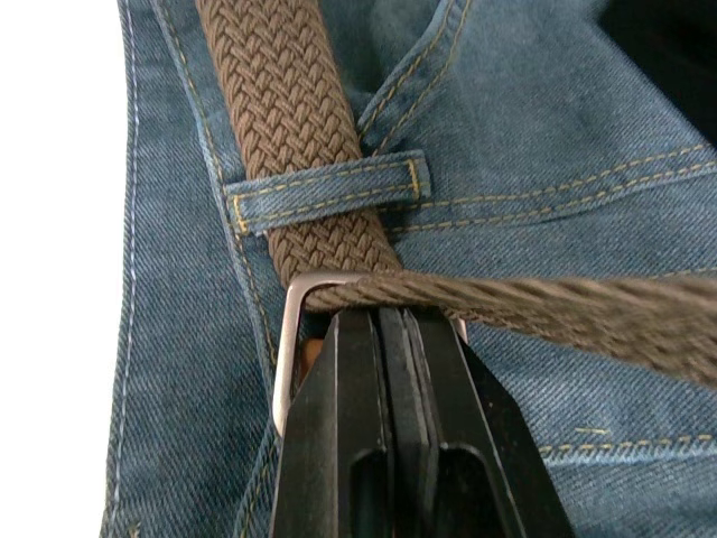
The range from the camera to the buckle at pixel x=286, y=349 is 9.1 cm.
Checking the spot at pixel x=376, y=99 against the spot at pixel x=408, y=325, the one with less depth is the spot at pixel x=408, y=325.
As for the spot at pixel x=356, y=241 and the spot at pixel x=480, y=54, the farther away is the spot at pixel x=480, y=54.
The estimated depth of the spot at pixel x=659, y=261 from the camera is 12.0 cm.
